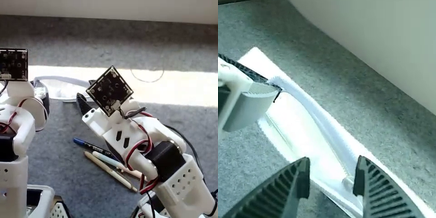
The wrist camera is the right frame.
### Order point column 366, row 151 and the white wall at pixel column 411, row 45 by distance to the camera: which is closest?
point column 366, row 151

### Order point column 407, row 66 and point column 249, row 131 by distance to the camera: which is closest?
point column 249, row 131

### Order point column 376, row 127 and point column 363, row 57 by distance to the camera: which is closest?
point column 376, row 127

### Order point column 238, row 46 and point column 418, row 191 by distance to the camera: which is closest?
point column 418, row 191

